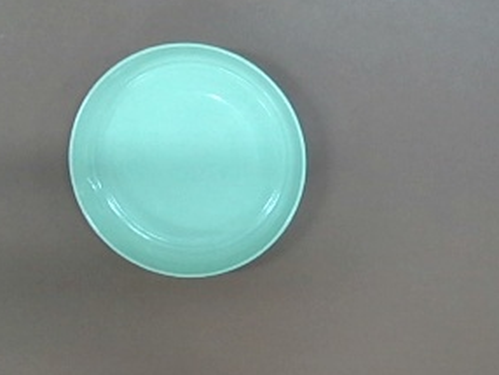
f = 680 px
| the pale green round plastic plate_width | 19.7 centimeters |
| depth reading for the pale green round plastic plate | 58.4 centimeters |
